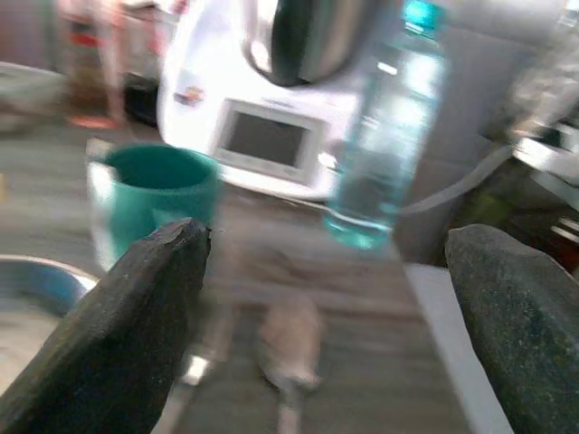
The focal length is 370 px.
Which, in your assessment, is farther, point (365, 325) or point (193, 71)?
point (193, 71)

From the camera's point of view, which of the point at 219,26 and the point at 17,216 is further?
the point at 219,26

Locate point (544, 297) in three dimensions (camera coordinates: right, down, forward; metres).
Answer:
(0.046, 0.015, 0.064)

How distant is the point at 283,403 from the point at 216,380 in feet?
0.134

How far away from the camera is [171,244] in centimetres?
7.8

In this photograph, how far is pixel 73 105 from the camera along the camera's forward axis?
536 millimetres

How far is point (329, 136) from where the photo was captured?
43.3 cm

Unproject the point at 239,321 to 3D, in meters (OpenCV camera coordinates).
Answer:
(-0.033, 0.077, 0.254)

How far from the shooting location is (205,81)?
1.489 ft

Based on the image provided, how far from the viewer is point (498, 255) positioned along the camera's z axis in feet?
0.254

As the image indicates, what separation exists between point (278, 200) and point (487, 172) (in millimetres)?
400

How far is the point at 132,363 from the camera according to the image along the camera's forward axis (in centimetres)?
6.1

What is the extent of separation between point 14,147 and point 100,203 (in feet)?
1.005

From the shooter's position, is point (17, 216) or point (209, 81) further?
point (209, 81)

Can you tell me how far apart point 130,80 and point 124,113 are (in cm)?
5.1

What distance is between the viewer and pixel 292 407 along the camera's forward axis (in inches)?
8.14

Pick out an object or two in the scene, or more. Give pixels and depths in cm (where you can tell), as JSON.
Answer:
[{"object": "teal mug", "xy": [158, 198], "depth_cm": 20.6}, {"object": "water bottle", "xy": [379, 135]}, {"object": "white kitchen machine", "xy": [262, 117], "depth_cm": 43.9}]

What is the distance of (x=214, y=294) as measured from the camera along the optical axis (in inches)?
10.81
